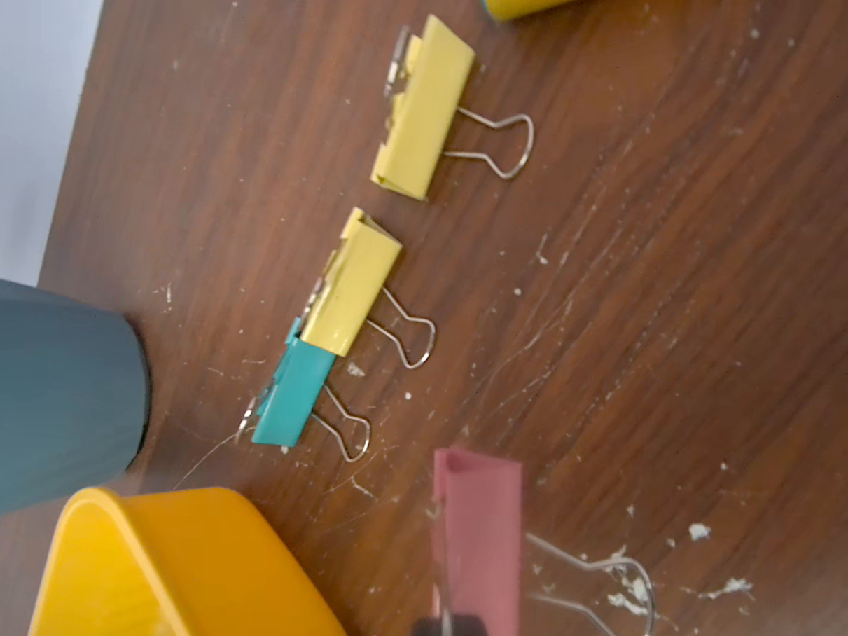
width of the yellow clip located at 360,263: 2.3 centimeters
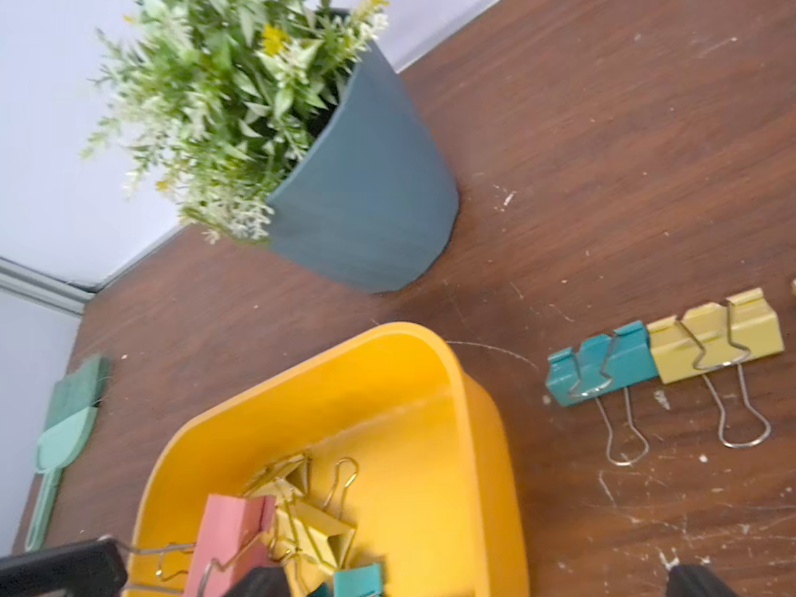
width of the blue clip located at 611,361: 2.6 centimeters
